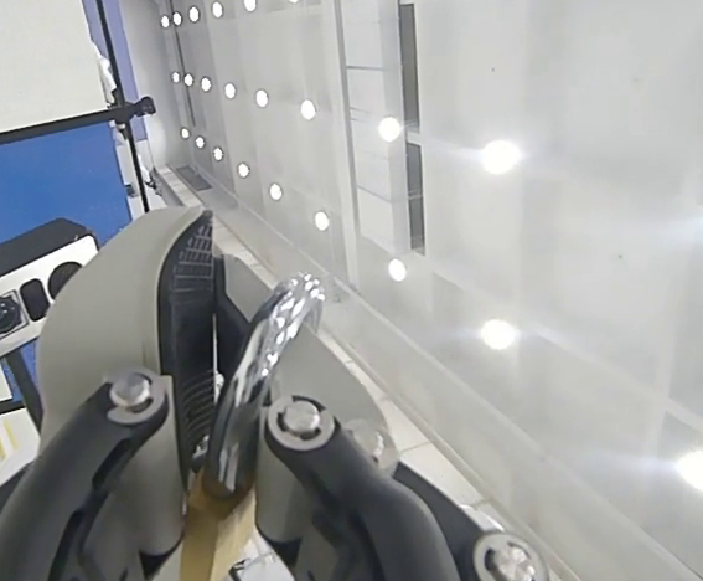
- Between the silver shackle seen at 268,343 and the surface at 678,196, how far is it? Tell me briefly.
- Straight-line distance, the surface at 678,196 to the silver shackle seen at 268,343: 4.41 metres.
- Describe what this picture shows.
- A grey and black gripper holds a shiny curved metal piece with a tan part below it, in front of a pale, glossy surface dotted with bright round lights.
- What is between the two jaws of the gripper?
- A shiny, curved metal piece
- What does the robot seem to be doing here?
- It seems to be gripping and holding up a curved metal object.
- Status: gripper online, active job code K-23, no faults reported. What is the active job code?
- K-23
